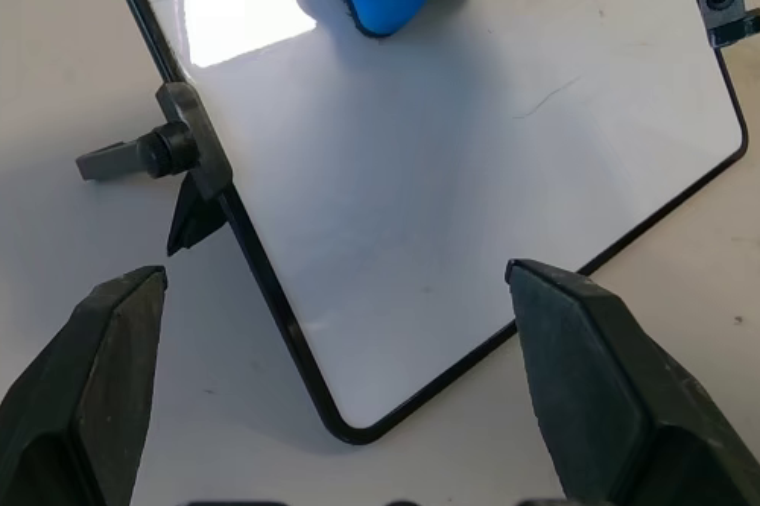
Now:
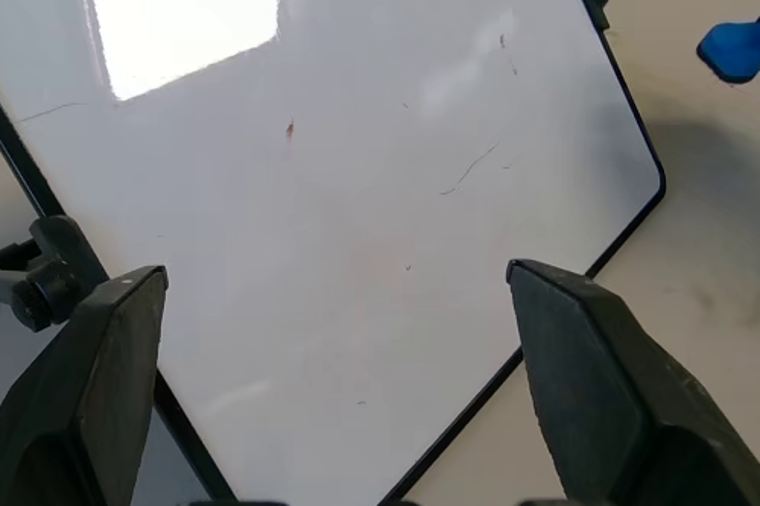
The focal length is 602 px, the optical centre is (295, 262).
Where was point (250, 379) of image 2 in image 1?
[327, 251]
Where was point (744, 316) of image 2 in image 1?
out of view
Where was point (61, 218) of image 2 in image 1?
[183, 84]
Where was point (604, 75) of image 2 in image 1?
[692, 25]
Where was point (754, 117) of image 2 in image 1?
out of view
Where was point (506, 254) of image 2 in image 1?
[573, 183]
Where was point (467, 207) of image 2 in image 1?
[538, 133]
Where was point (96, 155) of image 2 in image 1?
[214, 38]
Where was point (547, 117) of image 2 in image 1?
[628, 60]
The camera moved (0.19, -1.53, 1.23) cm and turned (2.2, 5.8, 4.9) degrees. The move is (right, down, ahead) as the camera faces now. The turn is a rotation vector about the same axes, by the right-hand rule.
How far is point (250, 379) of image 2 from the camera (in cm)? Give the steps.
Match in image 1: (327, 251)
Lens distortion: small
With the camera's turn undone = (327, 251) rotated by (-2.2, -5.8, -4.9) degrees = (266, 274)
Shift in y = 274 - 379 = -105 px
Pixels from centre = 274 - 262 = 12 px
Depth = (focal length * move down - pixels from centre * move ahead) / shift = (602 * (-1.53) - 12 * 1.23) / (-105) = (-921.06 - 14.76) / (-105) = -935.82 / (-105) = 8.9 cm
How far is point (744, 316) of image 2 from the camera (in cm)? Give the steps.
Match in image 1: out of view, so can't triangulate
Depth by eye ≈ 14.4 cm
